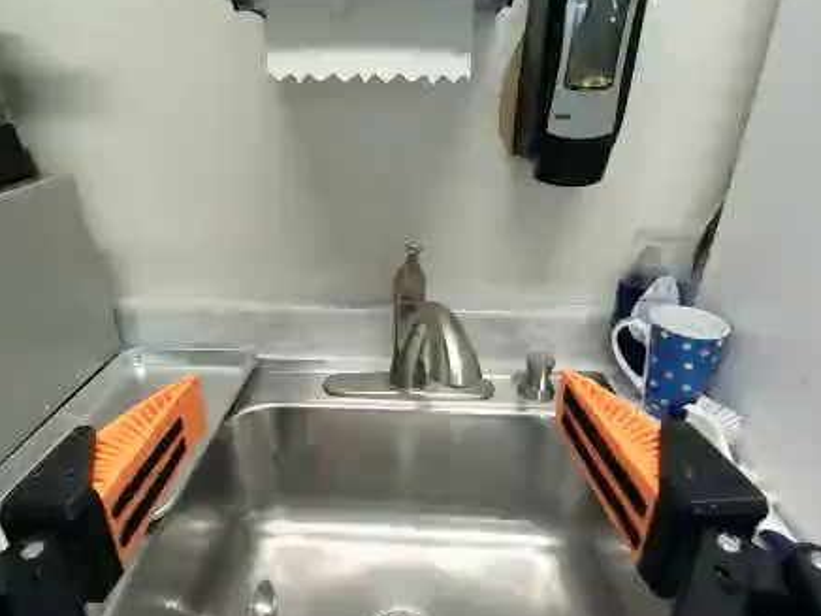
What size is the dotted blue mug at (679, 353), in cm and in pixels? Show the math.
Physical size ≈ 12.8 cm
Endpoints: (651, 310), (703, 391)
Size in pixels = √((703 - 651)² + (391 - 310)²) = 96 px
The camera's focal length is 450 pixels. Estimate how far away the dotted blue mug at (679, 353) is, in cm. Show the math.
Distance from the camera = focal length × physical size / size in pixels = 450 × 12.8 / 96 = 60.0 cm
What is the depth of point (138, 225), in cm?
73.2
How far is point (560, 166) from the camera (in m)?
0.57
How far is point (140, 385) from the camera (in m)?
0.73
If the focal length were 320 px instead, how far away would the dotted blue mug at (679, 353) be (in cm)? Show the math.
Distance from the camera = focal length × physical size / size in pixels = 320 × 12.8 / 96 = 42.7 cm
